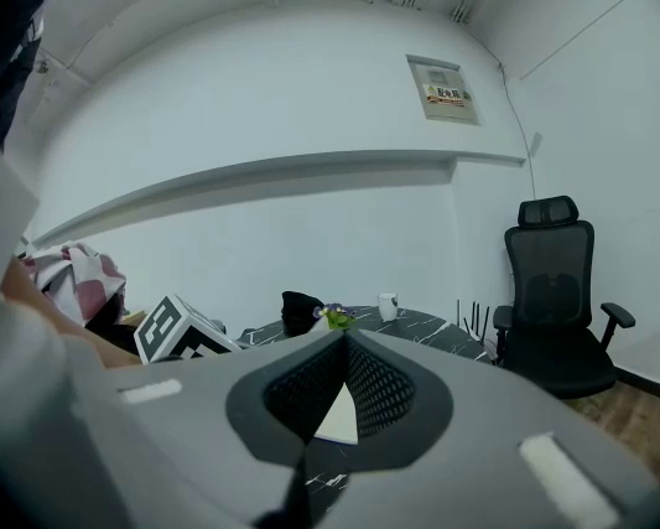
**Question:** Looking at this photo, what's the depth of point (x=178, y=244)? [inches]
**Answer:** I'd say 38.1 in.

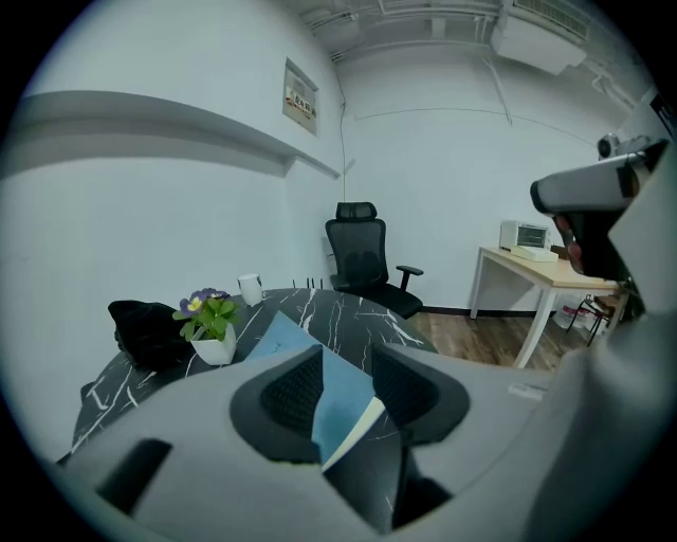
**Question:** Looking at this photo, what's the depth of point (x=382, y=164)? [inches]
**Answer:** I'd say 53.8 in.

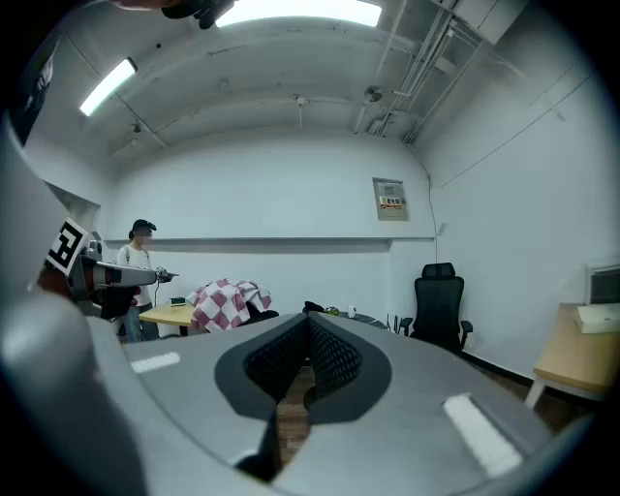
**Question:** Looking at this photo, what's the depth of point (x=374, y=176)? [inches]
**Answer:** I'd say 63.1 in.

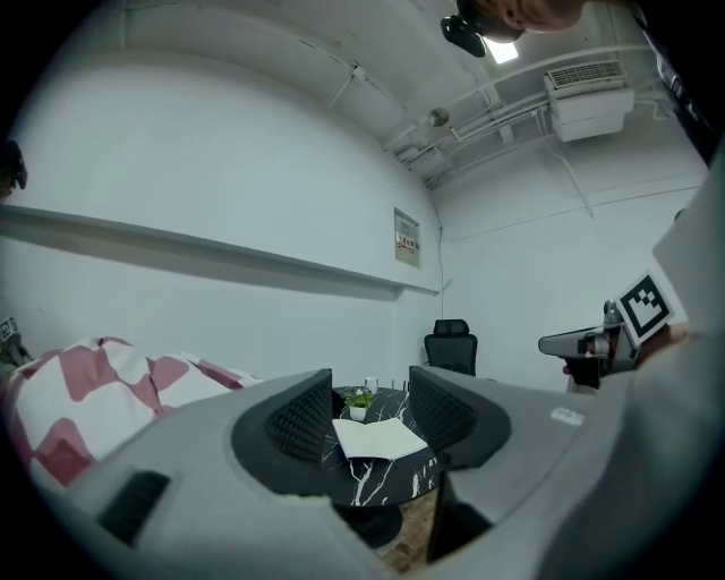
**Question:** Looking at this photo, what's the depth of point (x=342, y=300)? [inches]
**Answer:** I'd say 48.2 in.

